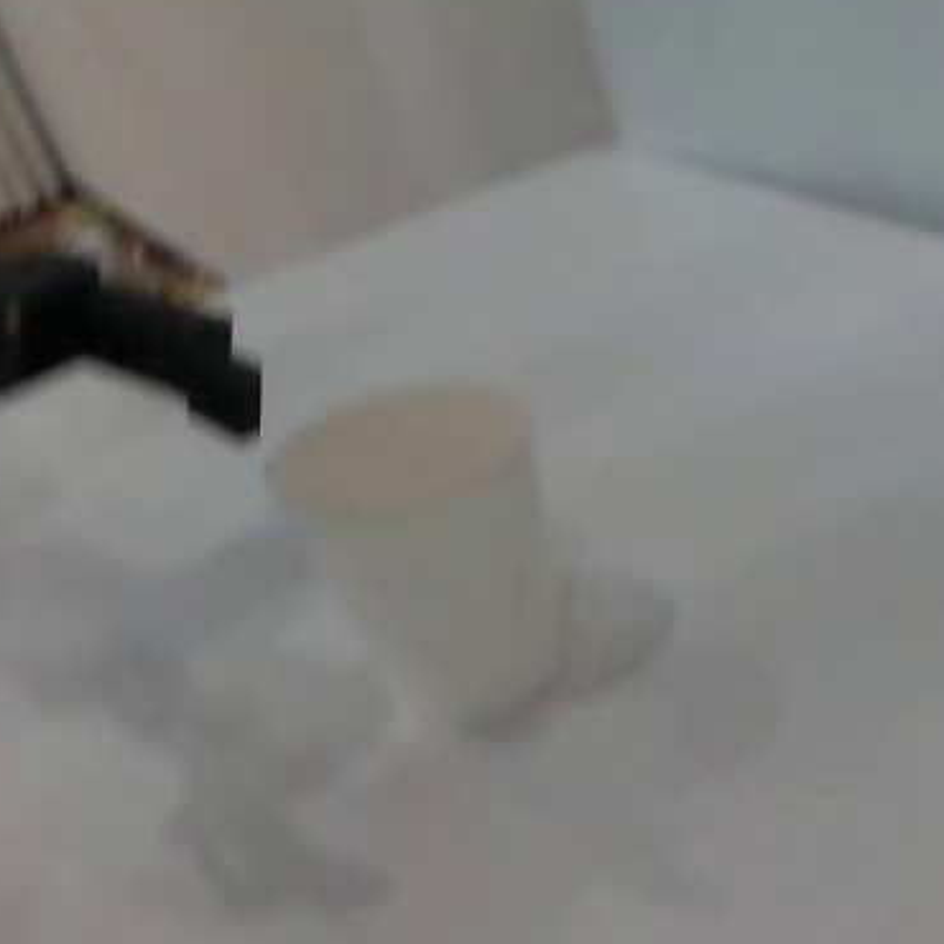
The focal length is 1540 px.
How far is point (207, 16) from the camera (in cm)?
168.0
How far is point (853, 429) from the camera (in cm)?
52.3
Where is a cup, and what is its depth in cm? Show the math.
Location: (452, 588)
Edge pixels: (368, 397), (540, 687)
Size in pixels = √((540 - 368)² + (687 - 397)²) = 337 px
True size ≈ 9.3 cm
Depth = focal length × true size / size in pixels = 1540 × 9.3 / 337 = 42.5 cm
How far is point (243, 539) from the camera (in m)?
0.54
